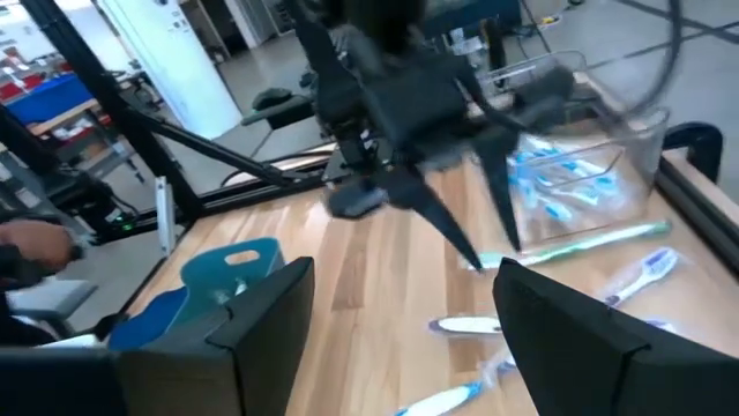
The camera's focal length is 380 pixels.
the spot at (449,224) vs the spot at (530,247), which is further away
Use a full sentence. -> Out of the spot at (449,224) and the spot at (530,247), the one further from the camera is the spot at (530,247).
the spot at (678,93) vs the spot at (589,303), which is further away
Use a full sentence. -> Out of the spot at (678,93) and the spot at (589,303), the one further from the camera is the spot at (678,93).
the spot at (648,363) vs the spot at (275,342), which is further away
Use a full sentence. -> Out of the spot at (648,363) and the spot at (275,342), the one further from the camera is the spot at (275,342).
